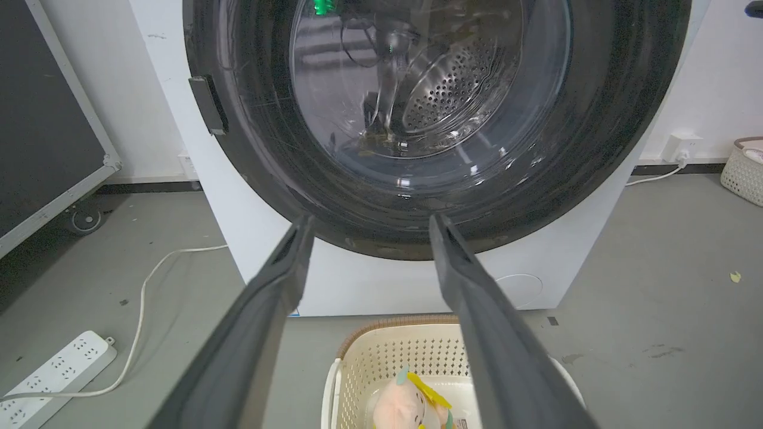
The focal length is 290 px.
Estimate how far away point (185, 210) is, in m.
0.98
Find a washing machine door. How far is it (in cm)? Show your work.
Position in the image: (602, 149)
Opposite edges: (223, 130), (644, 130)
Apparent size = 644 - 223 = 421 px
Physical size ≈ 45.7 cm
Distance from the camera = focal length × physical size / apparent size = 290 × 45.7 / 421 = 31.5 cm
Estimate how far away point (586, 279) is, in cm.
67.0
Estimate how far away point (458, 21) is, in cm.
31.7
